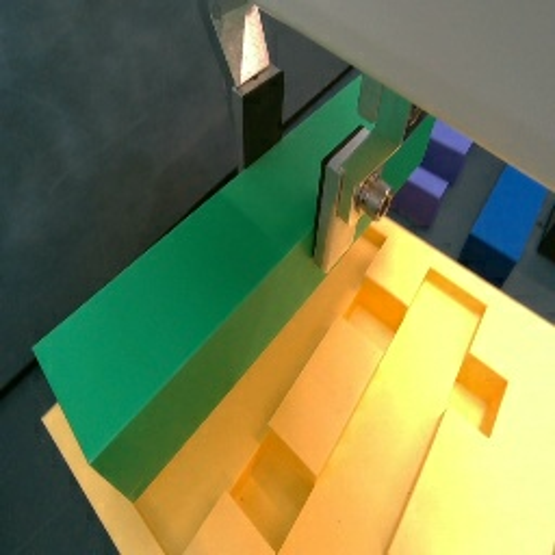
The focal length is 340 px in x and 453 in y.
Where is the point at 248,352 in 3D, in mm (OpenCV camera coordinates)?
(-9, 21, 133)

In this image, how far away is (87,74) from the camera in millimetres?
285

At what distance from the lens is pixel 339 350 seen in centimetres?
20.5

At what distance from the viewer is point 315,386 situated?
0.638 feet

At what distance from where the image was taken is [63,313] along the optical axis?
0.27 m

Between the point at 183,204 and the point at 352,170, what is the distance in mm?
251

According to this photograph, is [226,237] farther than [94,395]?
Yes

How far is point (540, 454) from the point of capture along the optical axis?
0.570ft

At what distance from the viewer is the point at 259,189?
0.451ft

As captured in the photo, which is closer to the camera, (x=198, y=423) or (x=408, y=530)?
(x=198, y=423)

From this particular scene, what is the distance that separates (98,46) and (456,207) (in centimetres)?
35.4

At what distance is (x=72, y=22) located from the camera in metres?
0.28

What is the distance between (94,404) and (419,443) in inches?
6.57

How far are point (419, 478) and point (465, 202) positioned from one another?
0.827 ft

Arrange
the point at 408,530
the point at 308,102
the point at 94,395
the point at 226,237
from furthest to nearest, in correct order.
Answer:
the point at 308,102
the point at 408,530
the point at 226,237
the point at 94,395

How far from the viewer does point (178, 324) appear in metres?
0.11

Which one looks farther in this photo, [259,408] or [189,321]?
[259,408]

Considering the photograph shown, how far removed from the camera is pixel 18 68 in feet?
0.85

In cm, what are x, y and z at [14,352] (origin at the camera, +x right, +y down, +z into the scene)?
(-19.1, 4.0, 25.0)

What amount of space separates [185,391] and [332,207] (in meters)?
0.07

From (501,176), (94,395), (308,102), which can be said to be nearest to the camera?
(94,395)

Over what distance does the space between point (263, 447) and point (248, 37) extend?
0.510 ft

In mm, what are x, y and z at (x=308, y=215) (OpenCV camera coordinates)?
(15, -19, 132)
